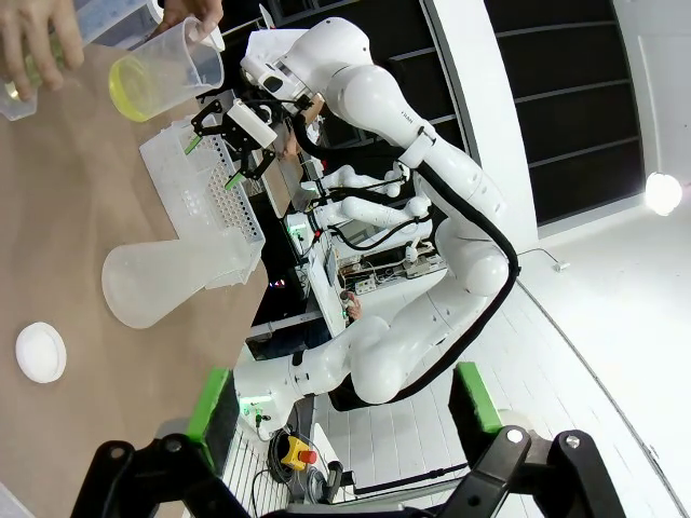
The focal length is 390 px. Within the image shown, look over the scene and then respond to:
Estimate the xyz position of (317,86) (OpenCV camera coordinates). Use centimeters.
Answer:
(-3.9, -27.9, 56.4)

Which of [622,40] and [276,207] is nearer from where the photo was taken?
[276,207]

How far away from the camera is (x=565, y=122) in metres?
3.987

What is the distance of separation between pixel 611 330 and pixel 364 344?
307.2 cm

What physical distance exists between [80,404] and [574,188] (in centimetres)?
524.0

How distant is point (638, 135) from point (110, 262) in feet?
18.827

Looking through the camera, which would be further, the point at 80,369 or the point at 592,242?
the point at 592,242

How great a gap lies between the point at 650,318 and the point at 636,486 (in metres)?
1.663

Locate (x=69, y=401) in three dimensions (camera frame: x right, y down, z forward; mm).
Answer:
(-254, 126, 284)

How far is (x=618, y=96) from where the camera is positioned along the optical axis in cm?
375.4

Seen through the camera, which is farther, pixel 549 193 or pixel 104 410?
pixel 549 193

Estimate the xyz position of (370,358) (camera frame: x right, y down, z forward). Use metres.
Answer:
(0.058, 0.194, 0.800)

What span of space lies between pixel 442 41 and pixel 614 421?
4.109m

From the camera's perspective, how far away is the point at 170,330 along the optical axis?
0.500m

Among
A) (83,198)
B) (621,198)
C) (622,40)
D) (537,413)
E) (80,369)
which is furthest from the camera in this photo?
(621,198)

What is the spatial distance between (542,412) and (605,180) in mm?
3380

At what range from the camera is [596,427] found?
86.39 inches

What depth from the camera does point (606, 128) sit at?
155.55 inches

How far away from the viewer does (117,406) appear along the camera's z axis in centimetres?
34.8

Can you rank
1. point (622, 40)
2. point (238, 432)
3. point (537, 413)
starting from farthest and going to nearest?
point (622, 40), point (537, 413), point (238, 432)

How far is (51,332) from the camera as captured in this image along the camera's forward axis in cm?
28.2

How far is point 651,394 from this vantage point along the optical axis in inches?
84.28

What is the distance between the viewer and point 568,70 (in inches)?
146.57
